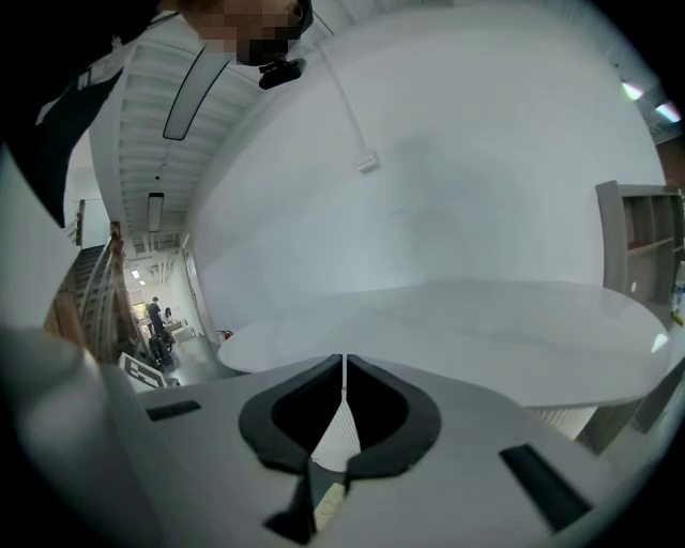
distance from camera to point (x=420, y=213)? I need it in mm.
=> The camera sees point (x=420, y=213) at a depth of 582 millimetres.
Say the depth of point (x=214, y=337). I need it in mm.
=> From where the picture was taken, point (x=214, y=337) is about 2271 millimetres away.
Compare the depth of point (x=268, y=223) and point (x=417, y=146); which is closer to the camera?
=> Point (x=268, y=223) and point (x=417, y=146) differ in depth, and the closer of them is point (x=417, y=146).
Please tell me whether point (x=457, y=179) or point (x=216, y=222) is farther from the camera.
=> Between point (x=457, y=179) and point (x=216, y=222), the more distant from the lens is point (x=216, y=222).
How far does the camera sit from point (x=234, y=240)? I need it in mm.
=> In camera coordinates, point (x=234, y=240) has a depth of 1251 millimetres.
